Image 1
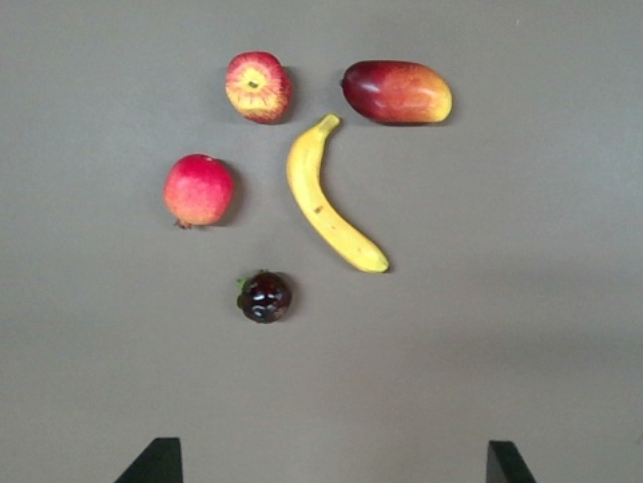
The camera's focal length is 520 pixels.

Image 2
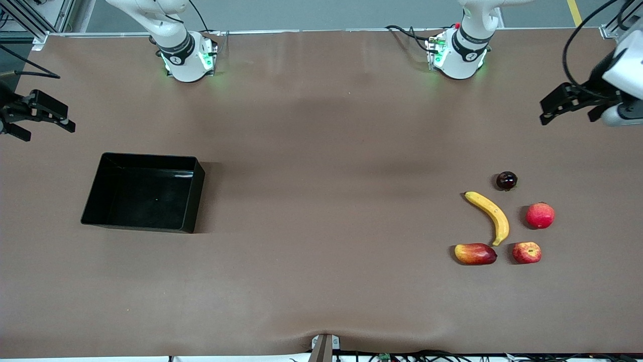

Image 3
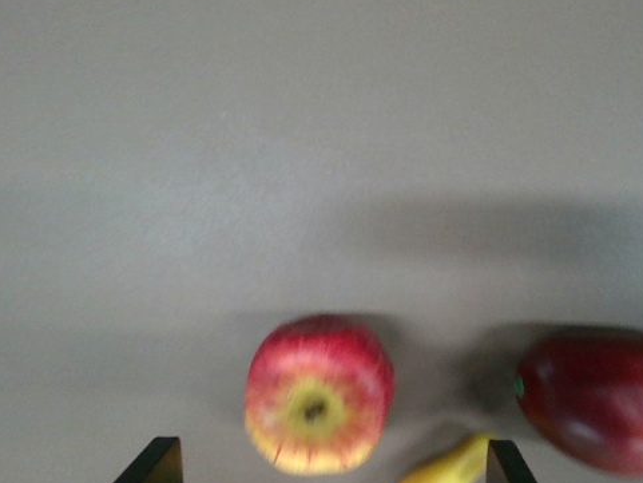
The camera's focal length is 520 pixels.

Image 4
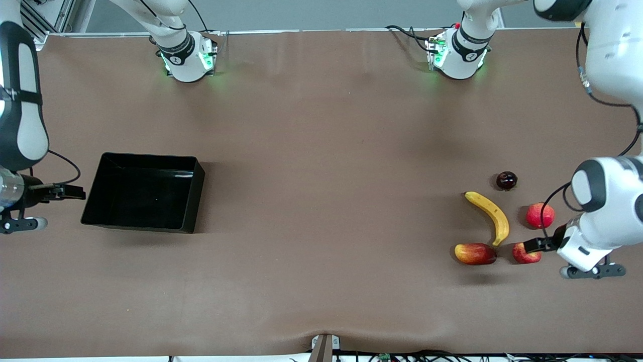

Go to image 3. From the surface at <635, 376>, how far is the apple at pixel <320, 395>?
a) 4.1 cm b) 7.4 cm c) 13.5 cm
c
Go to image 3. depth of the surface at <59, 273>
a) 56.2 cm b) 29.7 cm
b
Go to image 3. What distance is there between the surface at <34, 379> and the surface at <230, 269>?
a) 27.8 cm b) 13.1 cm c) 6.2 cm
b
